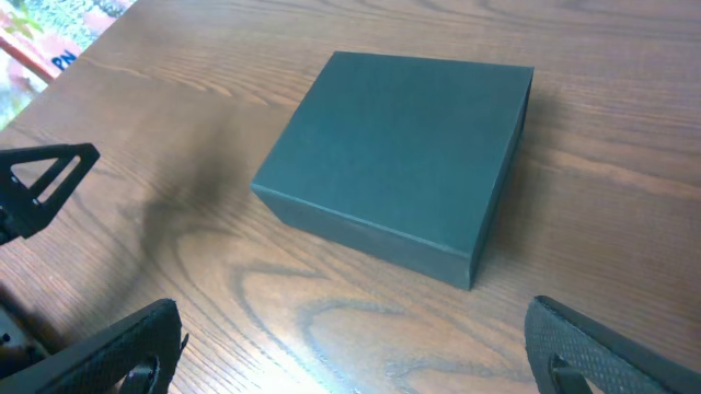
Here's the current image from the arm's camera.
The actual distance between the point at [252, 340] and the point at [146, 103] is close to 46.8cm.
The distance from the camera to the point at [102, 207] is 49.9cm.
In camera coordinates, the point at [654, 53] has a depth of 36.5cm.
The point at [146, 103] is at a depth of 60.0cm.
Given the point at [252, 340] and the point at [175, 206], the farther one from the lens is the point at [175, 206].
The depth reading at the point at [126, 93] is 63.7cm.
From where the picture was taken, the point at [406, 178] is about 27.8cm away.
